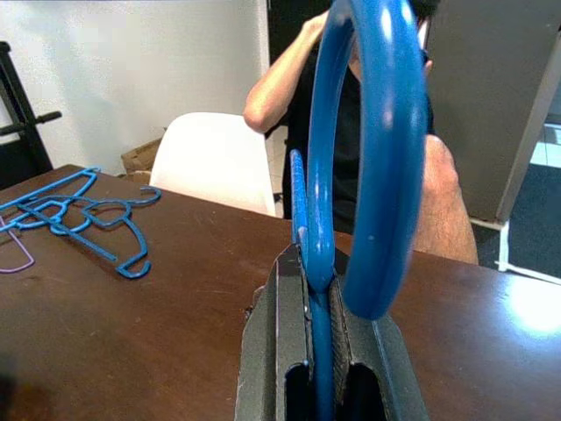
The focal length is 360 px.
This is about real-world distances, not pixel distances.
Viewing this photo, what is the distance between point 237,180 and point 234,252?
11.69 inches

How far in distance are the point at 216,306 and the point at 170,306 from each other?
0.06 metres

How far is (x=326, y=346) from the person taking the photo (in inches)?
2.94

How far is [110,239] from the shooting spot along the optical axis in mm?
543

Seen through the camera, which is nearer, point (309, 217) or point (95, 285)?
point (309, 217)

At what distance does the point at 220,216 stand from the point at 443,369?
15.08 inches

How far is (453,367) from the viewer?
1.099 ft

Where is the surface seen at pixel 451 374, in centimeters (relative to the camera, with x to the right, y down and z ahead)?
(15.9, 15.7, 33.0)

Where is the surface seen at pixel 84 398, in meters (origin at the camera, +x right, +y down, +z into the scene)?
(-0.178, 0.177, 0.326)

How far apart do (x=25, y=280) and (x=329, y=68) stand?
1.725 feet

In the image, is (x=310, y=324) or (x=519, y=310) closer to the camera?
(x=310, y=324)

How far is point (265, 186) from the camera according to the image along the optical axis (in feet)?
2.47

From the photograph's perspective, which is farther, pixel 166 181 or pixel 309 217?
pixel 166 181

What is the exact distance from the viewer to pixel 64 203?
2.075 feet

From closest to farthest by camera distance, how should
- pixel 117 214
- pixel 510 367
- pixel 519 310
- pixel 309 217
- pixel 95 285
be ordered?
1. pixel 309 217
2. pixel 510 367
3. pixel 519 310
4. pixel 95 285
5. pixel 117 214

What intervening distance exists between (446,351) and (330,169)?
32.7 cm

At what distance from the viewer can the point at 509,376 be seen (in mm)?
325

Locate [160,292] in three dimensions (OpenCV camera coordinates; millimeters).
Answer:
(-146, 108, 439)

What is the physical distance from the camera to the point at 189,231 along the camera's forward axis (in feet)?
1.81

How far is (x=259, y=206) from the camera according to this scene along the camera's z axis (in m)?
0.75

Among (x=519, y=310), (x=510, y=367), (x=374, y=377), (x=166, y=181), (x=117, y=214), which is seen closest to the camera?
(x=374, y=377)

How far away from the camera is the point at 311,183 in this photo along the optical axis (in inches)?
3.98
